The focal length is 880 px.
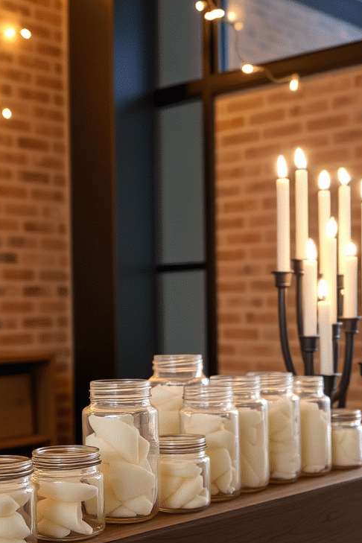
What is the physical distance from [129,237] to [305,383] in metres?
2.62

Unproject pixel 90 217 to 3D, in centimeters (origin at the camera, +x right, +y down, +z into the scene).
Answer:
(-39, -23, 381)

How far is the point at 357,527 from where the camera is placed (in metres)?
1.13

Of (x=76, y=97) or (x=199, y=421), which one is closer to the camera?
(x=199, y=421)

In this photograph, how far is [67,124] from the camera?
395 cm

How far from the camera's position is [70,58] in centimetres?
393

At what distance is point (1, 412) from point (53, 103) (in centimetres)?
141

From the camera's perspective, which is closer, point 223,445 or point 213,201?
point 223,445

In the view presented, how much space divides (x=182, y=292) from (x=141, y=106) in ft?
2.71

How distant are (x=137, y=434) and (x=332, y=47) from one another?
8.89 feet

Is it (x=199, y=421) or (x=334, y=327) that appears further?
(x=334, y=327)

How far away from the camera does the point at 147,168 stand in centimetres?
391

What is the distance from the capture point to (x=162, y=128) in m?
3.97

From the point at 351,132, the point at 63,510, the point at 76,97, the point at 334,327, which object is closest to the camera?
the point at 63,510

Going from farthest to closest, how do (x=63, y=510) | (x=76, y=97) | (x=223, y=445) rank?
(x=76, y=97)
(x=223, y=445)
(x=63, y=510)

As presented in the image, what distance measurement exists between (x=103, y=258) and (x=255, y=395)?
269 cm

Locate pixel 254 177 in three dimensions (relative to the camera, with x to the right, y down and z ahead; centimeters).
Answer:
(29, -38, 359)

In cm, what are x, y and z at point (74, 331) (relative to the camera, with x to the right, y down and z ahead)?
(-47, 26, 388)

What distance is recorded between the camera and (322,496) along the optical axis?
107 centimetres

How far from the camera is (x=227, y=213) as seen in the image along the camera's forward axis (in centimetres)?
367

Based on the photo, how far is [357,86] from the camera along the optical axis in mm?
3299

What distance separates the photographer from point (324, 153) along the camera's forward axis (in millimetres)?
3369

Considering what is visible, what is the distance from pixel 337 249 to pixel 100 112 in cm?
225
